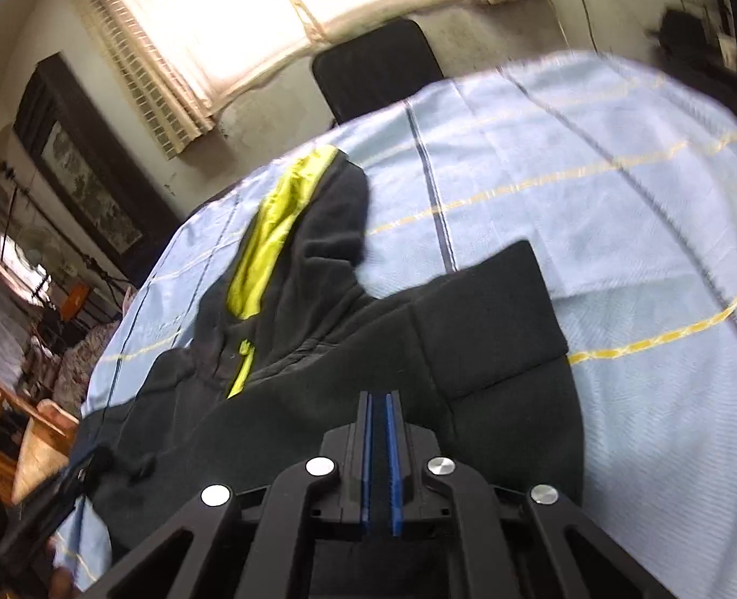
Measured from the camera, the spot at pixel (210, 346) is 25.2 centimetres away.
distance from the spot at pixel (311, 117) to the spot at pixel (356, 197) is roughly 109.3 centimetres
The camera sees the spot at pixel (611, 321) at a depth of 13.5 centimetres.
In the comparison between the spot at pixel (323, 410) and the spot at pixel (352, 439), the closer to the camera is the spot at pixel (352, 439).
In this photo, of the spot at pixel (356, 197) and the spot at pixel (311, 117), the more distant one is the spot at pixel (311, 117).
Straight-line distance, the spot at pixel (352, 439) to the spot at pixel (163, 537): 5.8 centimetres.
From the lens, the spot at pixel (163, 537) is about 4.4 centimetres away.
